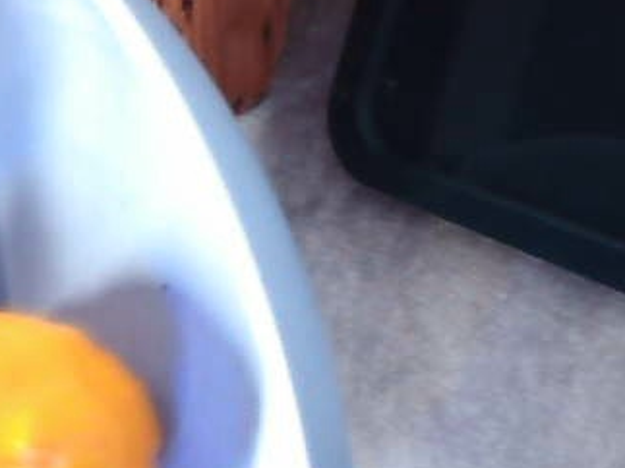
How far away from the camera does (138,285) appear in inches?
5.57

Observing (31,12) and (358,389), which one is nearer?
(31,12)

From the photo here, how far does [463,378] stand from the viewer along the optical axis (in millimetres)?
234

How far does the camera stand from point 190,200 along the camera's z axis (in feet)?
0.42

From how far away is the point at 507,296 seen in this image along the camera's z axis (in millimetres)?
227

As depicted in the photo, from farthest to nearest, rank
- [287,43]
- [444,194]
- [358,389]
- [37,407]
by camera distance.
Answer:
[287,43] → [358,389] → [444,194] → [37,407]

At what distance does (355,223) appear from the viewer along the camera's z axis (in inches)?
10.41

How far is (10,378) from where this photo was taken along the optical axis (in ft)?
0.44

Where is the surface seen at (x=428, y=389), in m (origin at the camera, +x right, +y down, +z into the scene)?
(0.033, 0.044, 0.242)

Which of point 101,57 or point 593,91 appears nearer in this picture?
point 101,57

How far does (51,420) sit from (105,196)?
0.122 ft

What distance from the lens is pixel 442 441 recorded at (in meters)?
0.24

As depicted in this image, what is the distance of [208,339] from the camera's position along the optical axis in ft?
0.43

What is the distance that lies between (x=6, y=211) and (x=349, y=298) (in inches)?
4.83

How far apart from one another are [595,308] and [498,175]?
43 millimetres

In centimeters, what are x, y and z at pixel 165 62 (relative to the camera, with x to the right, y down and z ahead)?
(-1.6, -1.9, 9.8)

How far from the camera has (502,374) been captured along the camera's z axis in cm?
22.7

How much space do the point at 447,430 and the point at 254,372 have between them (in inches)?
4.99

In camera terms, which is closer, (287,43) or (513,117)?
(513,117)

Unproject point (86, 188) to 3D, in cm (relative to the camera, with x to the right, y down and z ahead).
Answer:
(-3.8, -0.7, 14.7)

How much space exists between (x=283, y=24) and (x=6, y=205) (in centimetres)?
14.2

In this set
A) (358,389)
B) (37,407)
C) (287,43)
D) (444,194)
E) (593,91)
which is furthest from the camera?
(287,43)

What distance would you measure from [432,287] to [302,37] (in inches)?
3.73
